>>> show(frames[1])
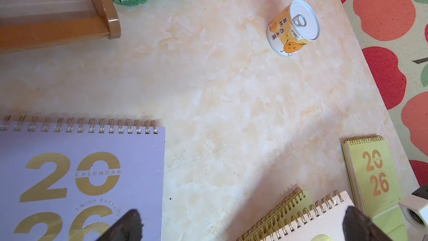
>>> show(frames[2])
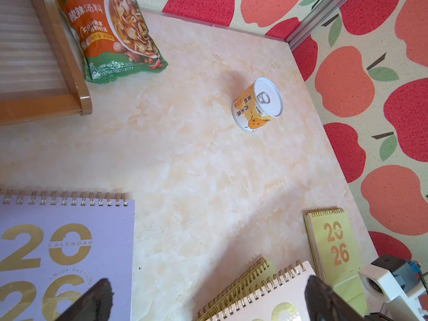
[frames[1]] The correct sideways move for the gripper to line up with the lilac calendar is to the left.
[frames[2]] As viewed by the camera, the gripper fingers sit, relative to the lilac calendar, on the right.
